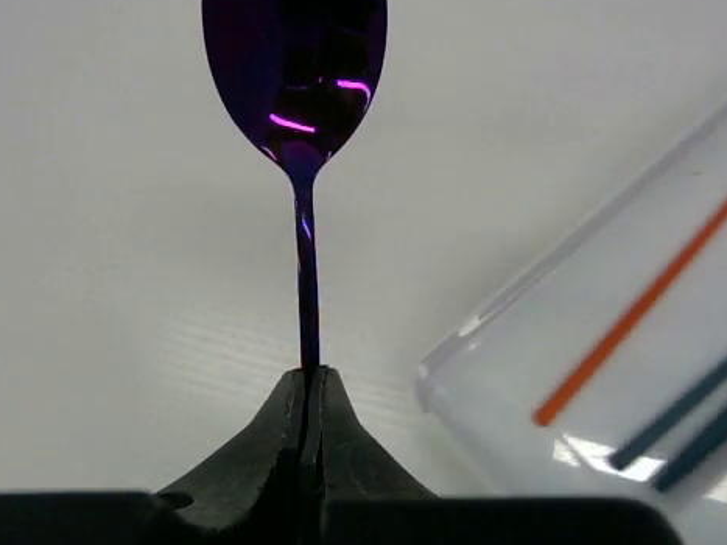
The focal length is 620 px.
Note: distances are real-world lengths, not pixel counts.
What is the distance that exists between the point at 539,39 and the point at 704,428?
7.83 inches

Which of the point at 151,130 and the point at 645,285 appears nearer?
the point at 645,285

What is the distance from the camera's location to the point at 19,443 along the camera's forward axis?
30.3 centimetres

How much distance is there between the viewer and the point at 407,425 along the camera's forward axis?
0.276m

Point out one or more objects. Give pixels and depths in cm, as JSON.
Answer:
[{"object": "orange stick", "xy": [676, 267], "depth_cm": 27.4}, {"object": "spoon", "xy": [296, 22], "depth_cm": 12.7}]

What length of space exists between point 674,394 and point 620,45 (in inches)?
6.67

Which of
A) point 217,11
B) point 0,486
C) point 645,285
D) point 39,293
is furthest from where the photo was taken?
point 39,293

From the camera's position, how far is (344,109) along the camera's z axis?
135 mm

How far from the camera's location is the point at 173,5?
1.193 feet

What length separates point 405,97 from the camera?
32.2 centimetres

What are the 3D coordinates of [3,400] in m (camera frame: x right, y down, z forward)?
(-0.190, 0.068, 0.311)

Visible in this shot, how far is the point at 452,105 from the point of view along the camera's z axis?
0.316 meters

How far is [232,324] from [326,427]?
20.8cm

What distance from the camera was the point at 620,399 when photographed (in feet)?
0.863

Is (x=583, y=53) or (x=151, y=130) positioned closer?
(x=583, y=53)

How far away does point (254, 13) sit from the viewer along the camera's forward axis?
0.125 metres

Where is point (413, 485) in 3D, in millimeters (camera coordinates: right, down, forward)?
(7, 28, 81)

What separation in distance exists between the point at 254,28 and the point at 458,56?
0.218 meters
